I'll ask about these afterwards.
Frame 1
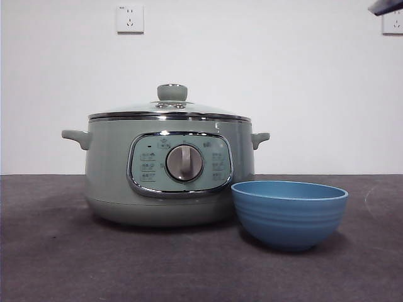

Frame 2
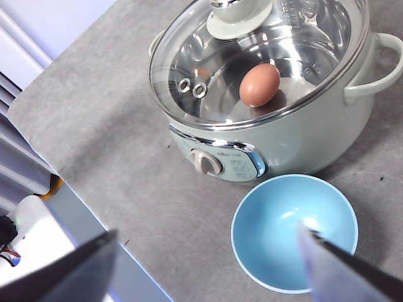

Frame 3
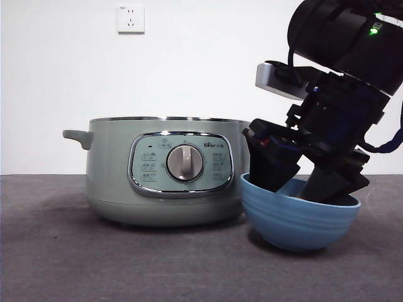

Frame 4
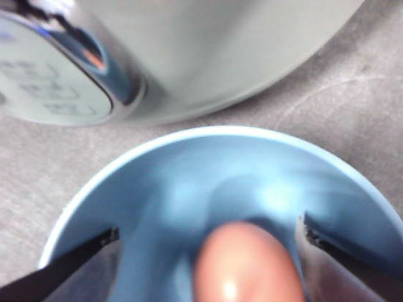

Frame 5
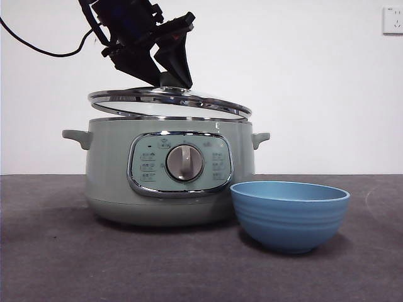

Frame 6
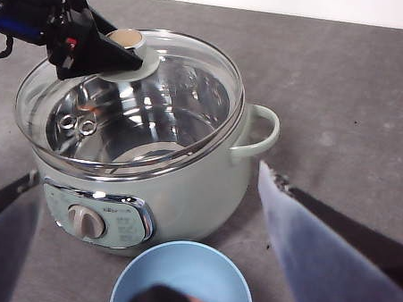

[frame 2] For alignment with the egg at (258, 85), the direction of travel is right.
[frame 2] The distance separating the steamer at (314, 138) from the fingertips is 221 mm.
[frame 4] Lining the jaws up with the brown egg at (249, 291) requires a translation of 14 mm right and 11 mm down.
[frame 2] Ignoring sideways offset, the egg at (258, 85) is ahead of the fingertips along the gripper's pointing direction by 283 mm.
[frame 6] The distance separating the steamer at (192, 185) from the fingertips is 242 mm.
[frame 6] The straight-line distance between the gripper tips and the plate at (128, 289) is 277 mm.
